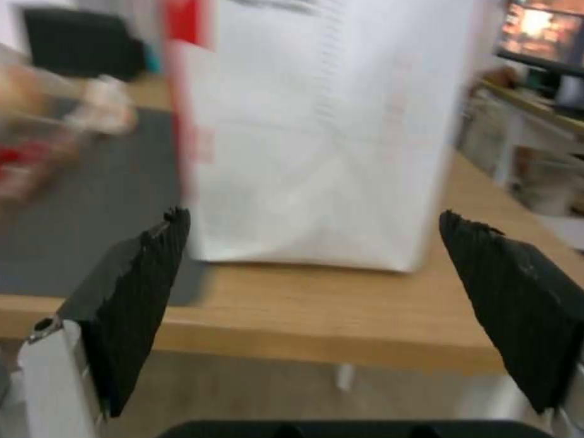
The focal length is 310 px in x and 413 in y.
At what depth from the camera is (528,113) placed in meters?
1.178

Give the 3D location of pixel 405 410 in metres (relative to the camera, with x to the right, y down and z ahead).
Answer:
(0.398, 0.507, 1.086)

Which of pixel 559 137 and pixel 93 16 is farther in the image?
pixel 559 137

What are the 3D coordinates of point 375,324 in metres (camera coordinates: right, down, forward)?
(0.069, 0.065, 0.254)

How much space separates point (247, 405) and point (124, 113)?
0.821 m

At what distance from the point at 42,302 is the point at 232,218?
14.3cm

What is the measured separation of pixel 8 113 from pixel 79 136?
8.9cm

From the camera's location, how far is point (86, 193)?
0.334 metres

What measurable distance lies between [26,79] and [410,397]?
1.240m

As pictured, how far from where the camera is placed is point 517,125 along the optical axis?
4.020ft

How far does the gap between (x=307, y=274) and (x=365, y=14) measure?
165 mm

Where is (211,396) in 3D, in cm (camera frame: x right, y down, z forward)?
(-26.9, 44.4, 102.8)

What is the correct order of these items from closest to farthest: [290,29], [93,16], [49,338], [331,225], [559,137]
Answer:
[49,338], [290,29], [331,225], [93,16], [559,137]

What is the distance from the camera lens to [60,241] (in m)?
0.272

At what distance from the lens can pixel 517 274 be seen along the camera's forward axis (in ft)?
0.287

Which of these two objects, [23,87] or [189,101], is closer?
[189,101]

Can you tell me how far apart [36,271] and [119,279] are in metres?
0.227

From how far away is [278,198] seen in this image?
0.837ft

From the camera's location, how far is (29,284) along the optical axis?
0.233 meters

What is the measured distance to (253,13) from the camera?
214mm

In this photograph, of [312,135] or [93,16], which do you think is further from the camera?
[93,16]

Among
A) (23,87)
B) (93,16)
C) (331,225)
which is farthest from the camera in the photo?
(93,16)

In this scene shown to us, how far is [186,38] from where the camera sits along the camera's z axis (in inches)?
9.02
